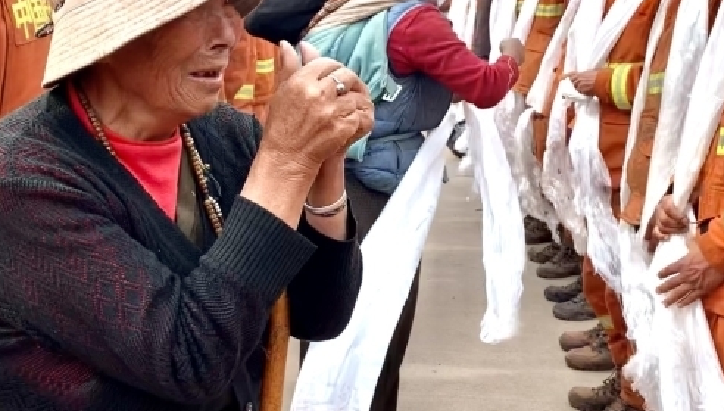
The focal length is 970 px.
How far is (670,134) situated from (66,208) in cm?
223

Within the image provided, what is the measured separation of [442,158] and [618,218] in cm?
78

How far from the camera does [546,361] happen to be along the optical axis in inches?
199

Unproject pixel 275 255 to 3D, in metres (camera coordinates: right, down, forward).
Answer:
(-0.12, 0.07, 1.38)

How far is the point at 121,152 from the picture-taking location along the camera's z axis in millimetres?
1532

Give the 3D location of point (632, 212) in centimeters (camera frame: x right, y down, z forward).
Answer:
(96, 3, 343)

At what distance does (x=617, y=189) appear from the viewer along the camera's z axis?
4.12 metres

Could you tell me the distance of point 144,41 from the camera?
1.49 m

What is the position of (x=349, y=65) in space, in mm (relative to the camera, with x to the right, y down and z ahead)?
(-42, -472, 3277)

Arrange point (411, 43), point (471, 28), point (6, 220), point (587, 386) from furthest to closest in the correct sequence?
point (471, 28) → point (587, 386) → point (411, 43) → point (6, 220)

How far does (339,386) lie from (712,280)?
4.10 ft

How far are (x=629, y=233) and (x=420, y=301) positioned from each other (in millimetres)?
2679

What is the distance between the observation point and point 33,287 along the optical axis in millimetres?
1357

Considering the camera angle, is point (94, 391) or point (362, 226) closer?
point (94, 391)

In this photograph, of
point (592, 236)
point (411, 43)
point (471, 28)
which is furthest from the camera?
point (471, 28)

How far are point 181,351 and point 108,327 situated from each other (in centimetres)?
10

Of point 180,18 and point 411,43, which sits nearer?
point 180,18

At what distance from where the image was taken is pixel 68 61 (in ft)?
4.68

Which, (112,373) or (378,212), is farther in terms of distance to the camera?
(378,212)

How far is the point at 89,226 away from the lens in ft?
4.46

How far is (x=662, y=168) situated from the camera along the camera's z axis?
3.10 metres

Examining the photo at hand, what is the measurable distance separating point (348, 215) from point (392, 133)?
1.81 m

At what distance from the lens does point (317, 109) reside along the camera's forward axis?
1.44 m
